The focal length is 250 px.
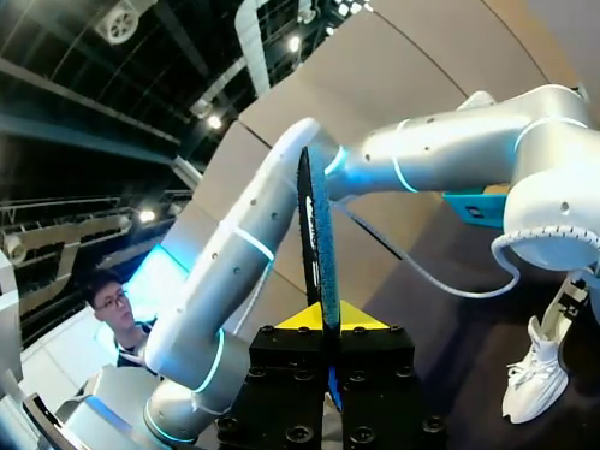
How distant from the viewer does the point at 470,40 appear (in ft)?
4.211

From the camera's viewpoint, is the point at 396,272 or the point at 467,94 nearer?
the point at 396,272

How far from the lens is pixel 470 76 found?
4.748ft

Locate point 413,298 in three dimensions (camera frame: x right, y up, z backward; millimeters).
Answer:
(361, -248, -744)

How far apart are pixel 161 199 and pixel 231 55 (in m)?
4.315

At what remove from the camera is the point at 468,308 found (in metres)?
0.511

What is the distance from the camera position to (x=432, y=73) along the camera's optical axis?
61.07 inches

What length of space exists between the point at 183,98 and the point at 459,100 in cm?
578.9

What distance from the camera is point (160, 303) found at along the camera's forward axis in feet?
5.441

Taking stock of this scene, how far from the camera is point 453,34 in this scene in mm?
1313

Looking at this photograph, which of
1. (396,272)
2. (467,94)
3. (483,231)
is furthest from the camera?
(467,94)

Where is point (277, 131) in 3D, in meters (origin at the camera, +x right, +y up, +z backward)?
(-0.167, 0.630, -1.643)

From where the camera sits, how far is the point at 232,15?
373.3cm

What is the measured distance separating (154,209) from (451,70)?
7.563 m

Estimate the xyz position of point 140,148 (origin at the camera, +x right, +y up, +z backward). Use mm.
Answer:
(-3710, 1633, -4759)

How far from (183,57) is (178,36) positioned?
0.617 meters

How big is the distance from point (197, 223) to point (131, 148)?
4109mm

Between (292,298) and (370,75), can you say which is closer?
(370,75)

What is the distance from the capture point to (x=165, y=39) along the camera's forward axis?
3.150 meters

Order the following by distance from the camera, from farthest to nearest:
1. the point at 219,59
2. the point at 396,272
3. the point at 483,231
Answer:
the point at 219,59
the point at 396,272
the point at 483,231

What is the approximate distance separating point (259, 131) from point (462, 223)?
1364mm

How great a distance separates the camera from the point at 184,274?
176.4 centimetres

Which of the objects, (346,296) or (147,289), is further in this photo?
(346,296)
